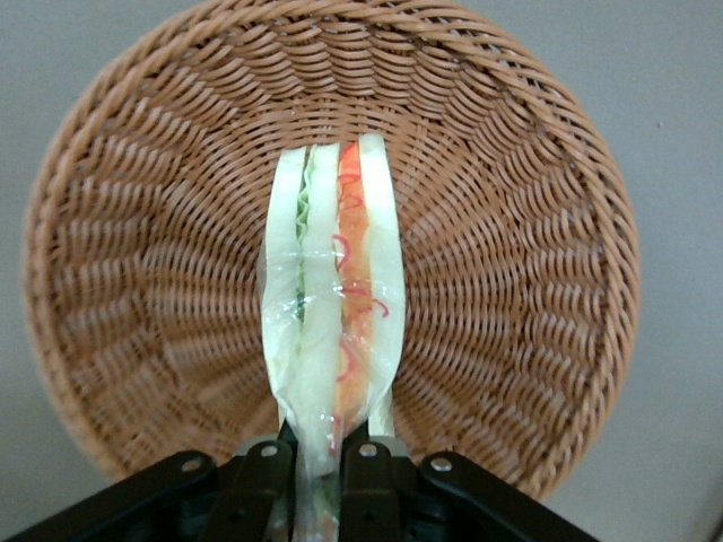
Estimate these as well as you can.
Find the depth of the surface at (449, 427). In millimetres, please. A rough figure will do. approx. 262mm
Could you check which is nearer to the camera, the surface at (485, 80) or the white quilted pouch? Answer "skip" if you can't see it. skip
